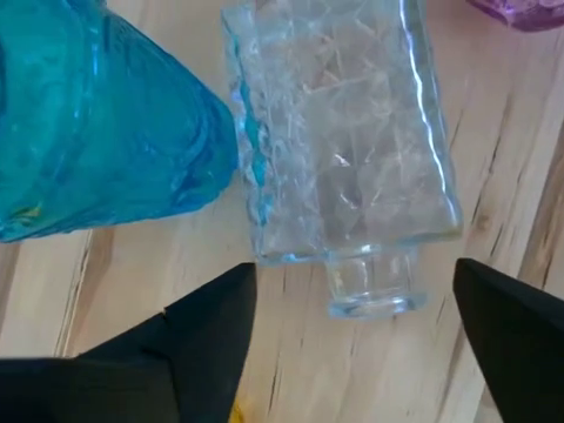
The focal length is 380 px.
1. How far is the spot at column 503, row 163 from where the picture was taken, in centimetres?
Roughly 12.1cm
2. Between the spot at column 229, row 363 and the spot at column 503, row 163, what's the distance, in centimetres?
Roughly 10.6cm
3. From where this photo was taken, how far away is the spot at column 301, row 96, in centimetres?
Roughly 9.7cm
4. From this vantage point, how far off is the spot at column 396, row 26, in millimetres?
Roughly 89mm
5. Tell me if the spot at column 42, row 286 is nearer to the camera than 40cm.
Yes
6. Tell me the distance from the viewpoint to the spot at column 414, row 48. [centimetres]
Roughly 8.8cm
